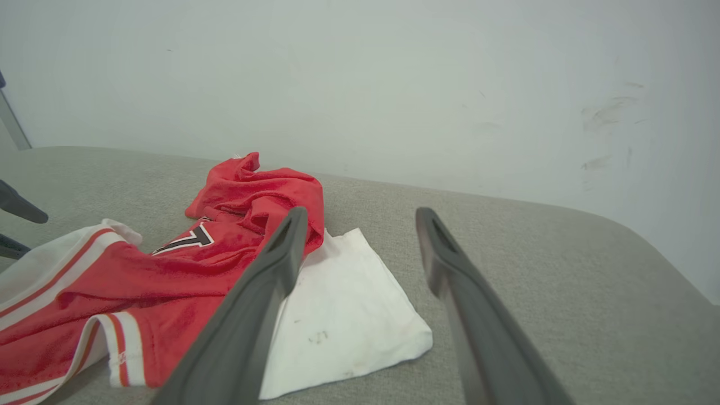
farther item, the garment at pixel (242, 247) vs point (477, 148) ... Point (477, 148).
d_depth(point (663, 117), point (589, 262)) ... 15 centimetres.
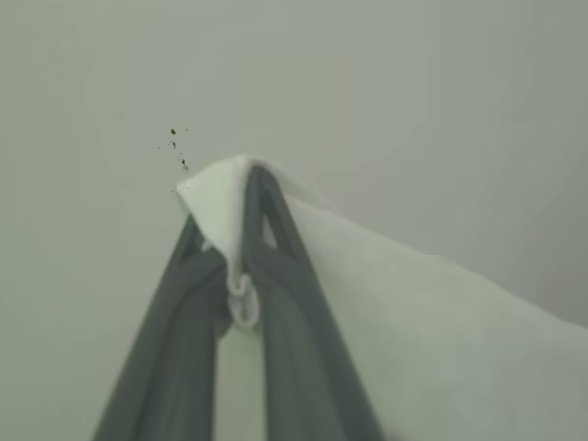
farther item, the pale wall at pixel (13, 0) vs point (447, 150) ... Point (447, 150).
